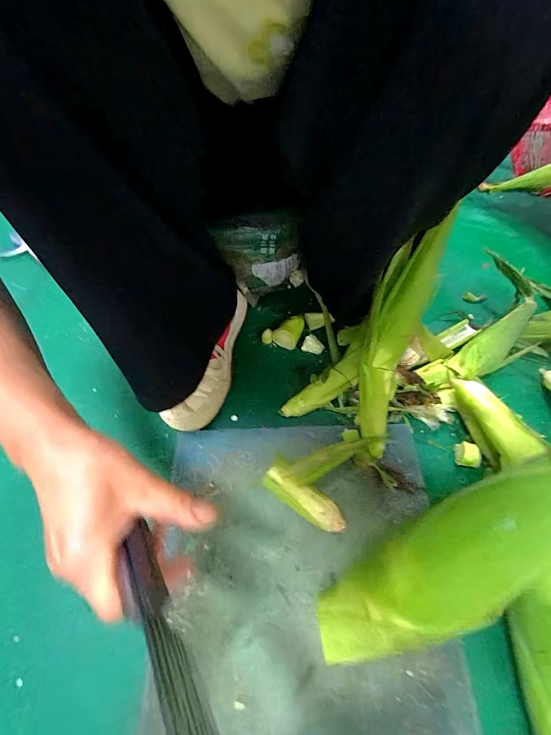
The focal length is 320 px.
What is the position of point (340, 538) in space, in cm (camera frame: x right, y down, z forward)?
(7.4, 19.4, 36.8)

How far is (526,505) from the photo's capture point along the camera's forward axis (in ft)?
0.716

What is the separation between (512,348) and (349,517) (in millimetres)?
345

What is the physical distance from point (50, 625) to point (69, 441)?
0.299 m

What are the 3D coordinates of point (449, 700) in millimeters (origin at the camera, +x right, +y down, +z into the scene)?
(162, 311, 304)

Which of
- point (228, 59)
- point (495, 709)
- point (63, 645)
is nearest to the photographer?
point (228, 59)

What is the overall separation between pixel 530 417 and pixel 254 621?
44.3cm

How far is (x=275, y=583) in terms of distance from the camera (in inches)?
13.77

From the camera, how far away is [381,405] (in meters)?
0.397

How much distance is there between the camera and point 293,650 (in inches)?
12.73

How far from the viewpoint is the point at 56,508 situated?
0.629 ft

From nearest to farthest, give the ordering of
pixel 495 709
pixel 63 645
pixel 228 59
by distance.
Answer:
1. pixel 228 59
2. pixel 495 709
3. pixel 63 645

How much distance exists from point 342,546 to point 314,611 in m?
0.068

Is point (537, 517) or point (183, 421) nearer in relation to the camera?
point (537, 517)

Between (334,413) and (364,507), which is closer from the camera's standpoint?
(364,507)

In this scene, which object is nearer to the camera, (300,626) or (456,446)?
(300,626)

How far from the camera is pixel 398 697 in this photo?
306mm

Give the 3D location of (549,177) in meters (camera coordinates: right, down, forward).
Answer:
(0.482, -0.334, 0.571)

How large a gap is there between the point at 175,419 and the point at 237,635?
0.244 m

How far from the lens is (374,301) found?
40.2 cm

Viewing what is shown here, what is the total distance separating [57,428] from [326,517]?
0.276 metres

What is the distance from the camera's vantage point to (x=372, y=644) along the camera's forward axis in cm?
23.8

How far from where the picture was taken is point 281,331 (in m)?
0.492
